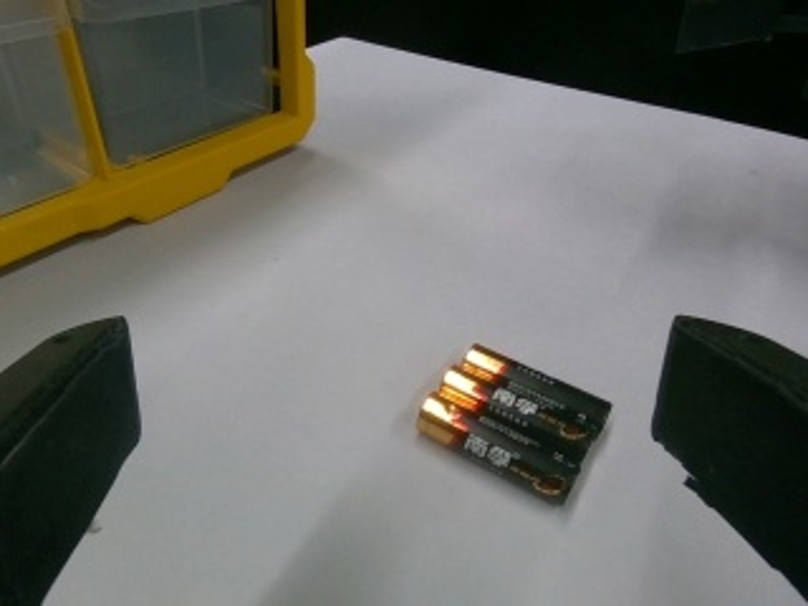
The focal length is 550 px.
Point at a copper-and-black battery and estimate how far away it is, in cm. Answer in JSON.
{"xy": [513, 460], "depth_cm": 16.5}
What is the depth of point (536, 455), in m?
0.164
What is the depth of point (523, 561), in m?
0.149
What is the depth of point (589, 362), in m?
0.208
